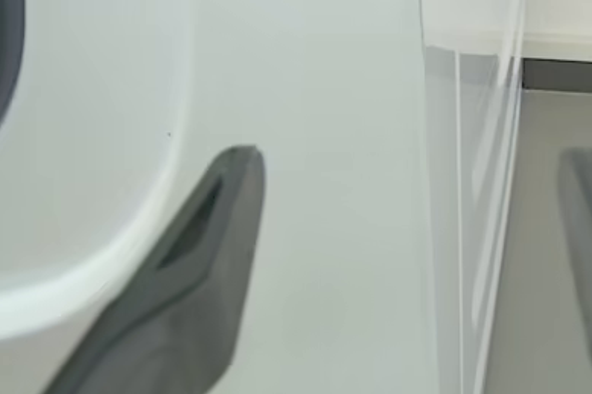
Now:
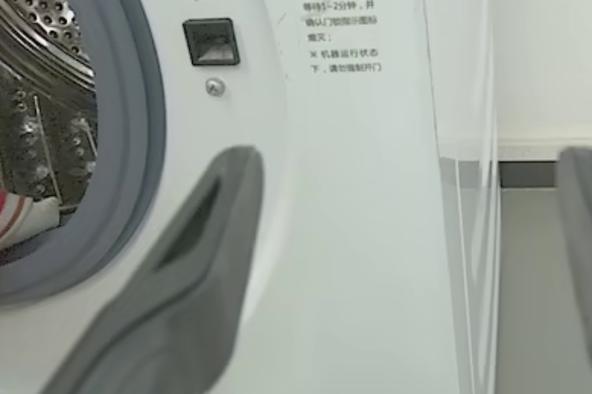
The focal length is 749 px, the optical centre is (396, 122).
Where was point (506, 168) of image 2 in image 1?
[531, 66]
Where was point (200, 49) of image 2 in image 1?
out of view
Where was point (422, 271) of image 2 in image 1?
[389, 197]
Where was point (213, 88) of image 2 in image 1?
out of view
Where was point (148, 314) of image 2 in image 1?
on the gripper
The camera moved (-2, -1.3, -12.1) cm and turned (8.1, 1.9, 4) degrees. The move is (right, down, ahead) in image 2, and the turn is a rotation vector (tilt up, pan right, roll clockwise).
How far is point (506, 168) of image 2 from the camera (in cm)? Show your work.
Match in image 1: (531, 66)
Lens distortion: small
Corrected for the turn = (531, 66) rotated by (-8.1, -1.9, -4) degrees = (505, 164)
Parallax in y = 164 - 168 = -4 px, too small to triangulate
Depth: about 101.9 cm
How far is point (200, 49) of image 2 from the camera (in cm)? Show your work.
Match in image 1: out of view, so can't triangulate
Depth: about 33.2 cm
